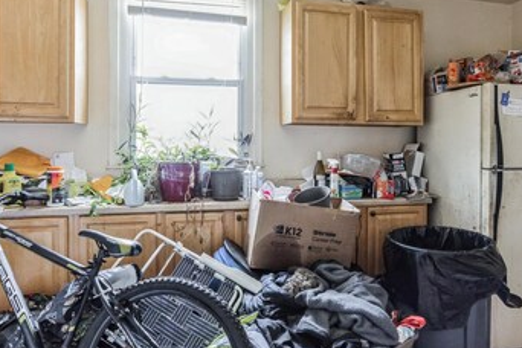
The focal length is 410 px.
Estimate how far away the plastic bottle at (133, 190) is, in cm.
241.8
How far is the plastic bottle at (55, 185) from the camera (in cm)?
241.2
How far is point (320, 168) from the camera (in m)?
2.930
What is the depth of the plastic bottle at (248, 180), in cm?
269.7
